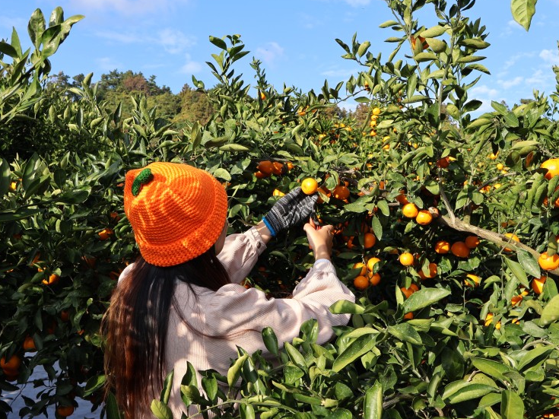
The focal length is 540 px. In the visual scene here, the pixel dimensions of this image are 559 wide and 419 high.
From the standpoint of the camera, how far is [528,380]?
3.46 feet

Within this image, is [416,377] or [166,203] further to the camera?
[166,203]

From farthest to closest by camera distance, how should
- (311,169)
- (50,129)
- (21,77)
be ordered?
(50,129) > (311,169) > (21,77)

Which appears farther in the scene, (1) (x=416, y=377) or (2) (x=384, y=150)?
(2) (x=384, y=150)

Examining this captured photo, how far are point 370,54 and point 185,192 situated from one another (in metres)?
1.33

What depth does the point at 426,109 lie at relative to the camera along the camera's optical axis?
5.97ft

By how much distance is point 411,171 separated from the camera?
6.99 ft

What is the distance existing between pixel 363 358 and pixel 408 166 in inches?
45.1

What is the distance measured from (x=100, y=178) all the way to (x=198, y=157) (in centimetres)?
44

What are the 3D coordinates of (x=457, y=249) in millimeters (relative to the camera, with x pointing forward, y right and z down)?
(2109, 708, 157)

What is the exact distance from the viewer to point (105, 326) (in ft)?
5.94

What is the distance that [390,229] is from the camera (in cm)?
225

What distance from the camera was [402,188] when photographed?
202cm

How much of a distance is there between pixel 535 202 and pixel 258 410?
1.06 metres

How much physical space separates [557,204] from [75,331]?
5.66ft

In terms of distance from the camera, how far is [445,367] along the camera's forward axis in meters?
1.09

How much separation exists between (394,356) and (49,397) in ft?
5.00

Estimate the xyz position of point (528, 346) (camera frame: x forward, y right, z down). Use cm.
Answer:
(124, 58, 32)

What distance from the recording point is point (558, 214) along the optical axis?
1.79 m

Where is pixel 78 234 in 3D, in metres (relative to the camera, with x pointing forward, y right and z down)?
(2.05, -0.75, 0.09)

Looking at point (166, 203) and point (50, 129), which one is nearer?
point (166, 203)

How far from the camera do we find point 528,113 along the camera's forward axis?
174 centimetres

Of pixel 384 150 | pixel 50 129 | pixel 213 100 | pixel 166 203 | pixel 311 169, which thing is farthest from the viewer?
pixel 50 129
